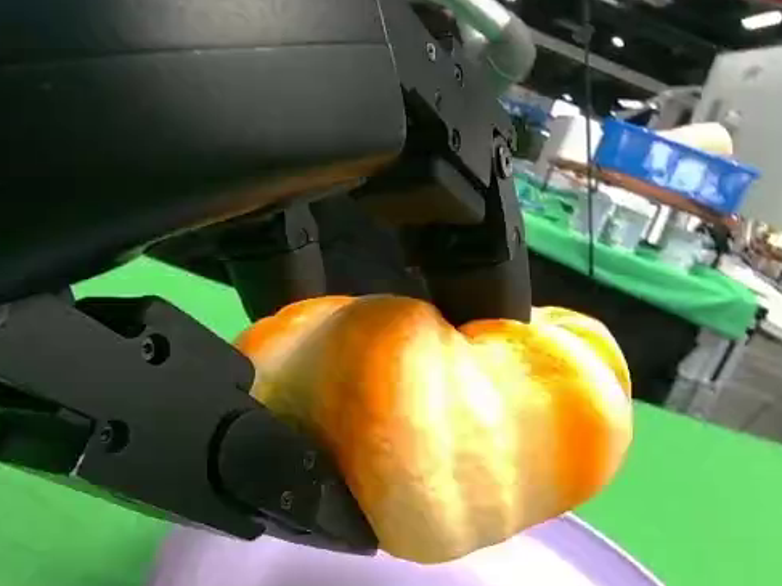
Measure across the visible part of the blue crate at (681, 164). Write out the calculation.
Actual size ≈ 6.9 cm
Edges: (664, 190), (683, 144)
Size in the image = √((683 - 664)² + (190 - 144)²) = 50 px
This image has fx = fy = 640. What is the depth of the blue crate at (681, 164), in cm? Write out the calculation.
Distance from the camera = focal length · actual size / size in the image = 640 · 6.9 / 50 = 88.3 cm
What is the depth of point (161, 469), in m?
0.085
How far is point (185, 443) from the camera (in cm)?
8.9
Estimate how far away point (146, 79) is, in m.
0.059
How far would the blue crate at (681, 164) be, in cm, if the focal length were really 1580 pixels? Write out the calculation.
Distance from the camera = focal length · actual size / size in the image = 1580 · 6.9 / 50 = 218.0 cm
